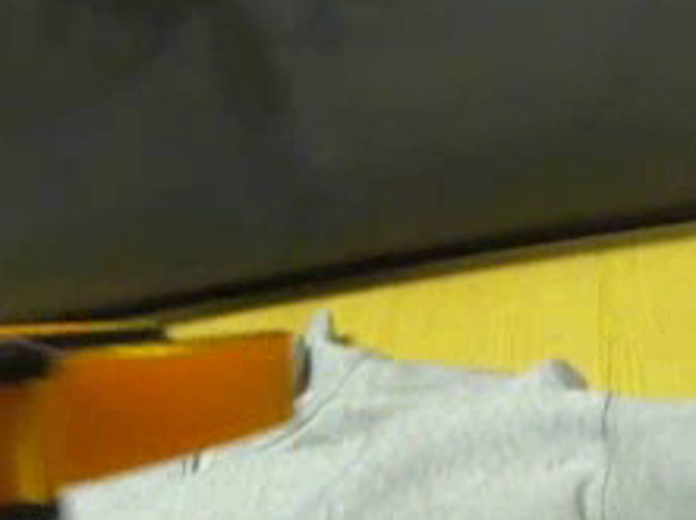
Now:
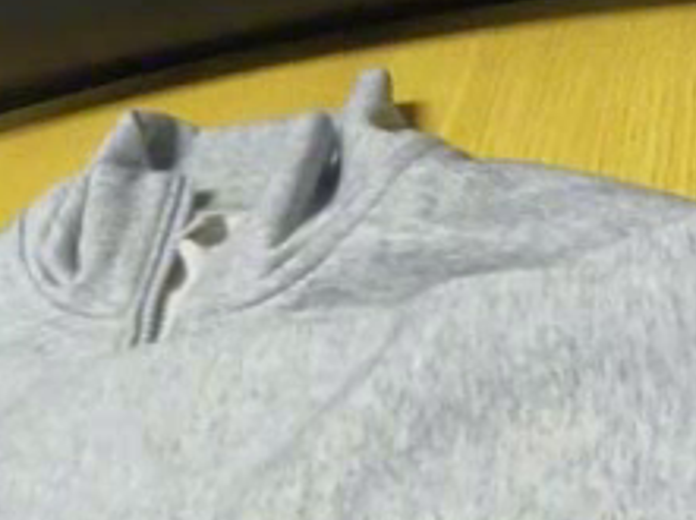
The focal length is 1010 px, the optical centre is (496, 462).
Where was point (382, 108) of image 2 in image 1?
[333, 333]
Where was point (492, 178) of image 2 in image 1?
[408, 369]
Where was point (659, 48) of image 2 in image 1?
[499, 292]
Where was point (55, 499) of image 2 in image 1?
out of view
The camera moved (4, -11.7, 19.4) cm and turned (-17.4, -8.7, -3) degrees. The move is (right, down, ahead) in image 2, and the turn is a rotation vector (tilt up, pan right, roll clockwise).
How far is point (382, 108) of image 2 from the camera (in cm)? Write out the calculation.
Same point in image 1: (333, 333)
Lens distortion: too large to triangulate
Depth by eye ≈ 35.2 cm
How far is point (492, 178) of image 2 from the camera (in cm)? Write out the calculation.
Same point in image 1: (408, 369)
Lens distortion: too large to triangulate
Depth by eye ≈ 29.8 cm
